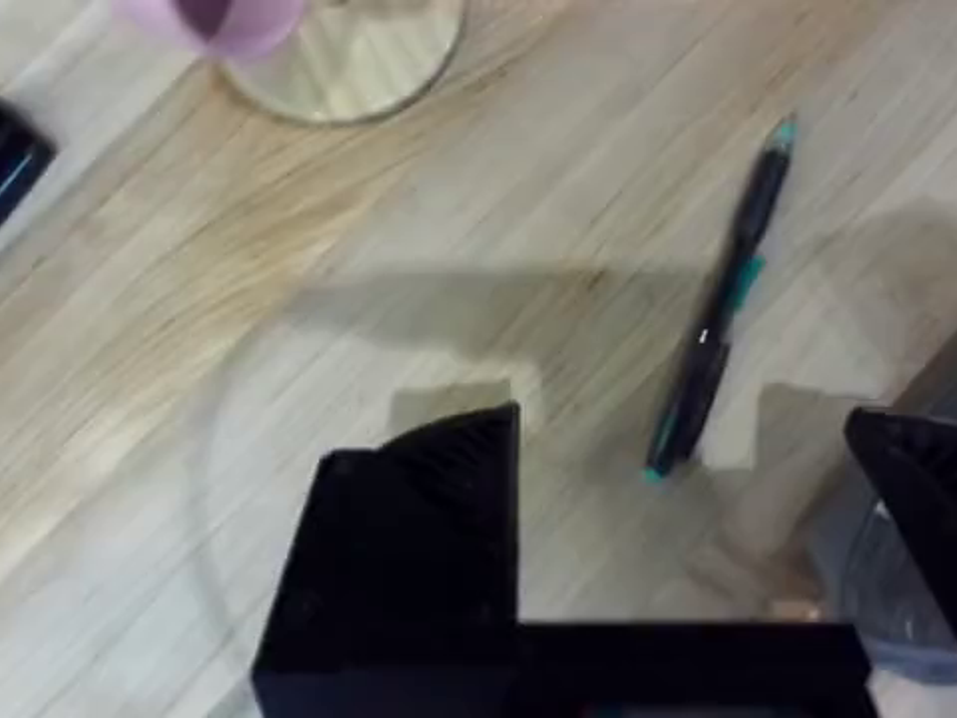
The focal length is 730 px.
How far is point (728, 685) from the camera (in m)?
0.094
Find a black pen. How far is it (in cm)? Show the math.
Location: (706, 352)
Edge pixels: (662, 477), (789, 116)
Size in the image = √((789 - 662)² + (477 - 116)²) = 383 px
Real size ≈ 14.7 cm
Distance from the camera = focal length × real size / size in the image = 730 × 14.7 / 383 = 28.0 cm
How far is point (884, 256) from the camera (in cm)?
28.0
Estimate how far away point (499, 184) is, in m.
0.282
